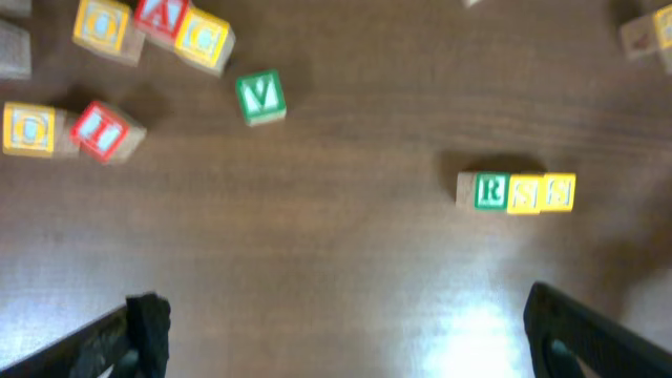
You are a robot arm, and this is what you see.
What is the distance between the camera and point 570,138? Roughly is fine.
12 inches
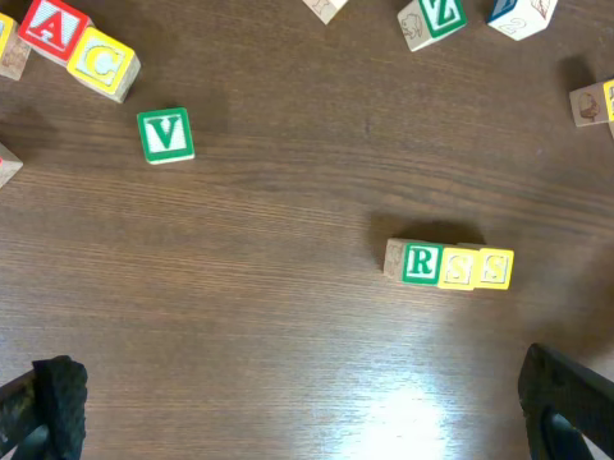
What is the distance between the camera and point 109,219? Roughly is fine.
11 inches
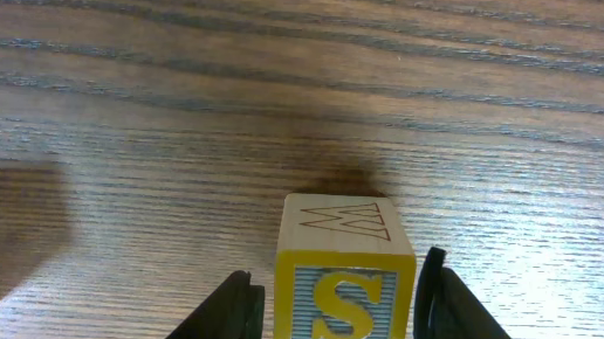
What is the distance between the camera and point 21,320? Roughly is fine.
5 inches
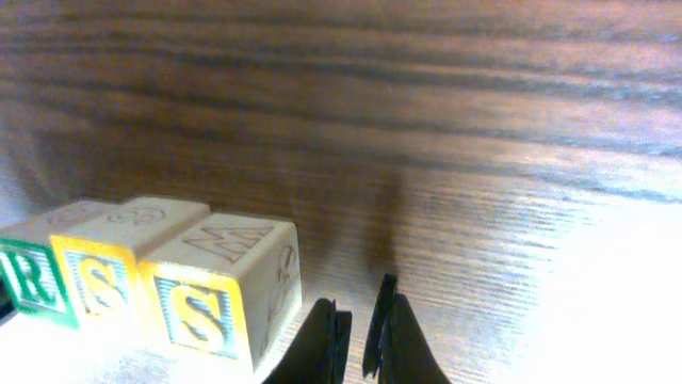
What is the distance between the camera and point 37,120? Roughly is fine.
5 inches
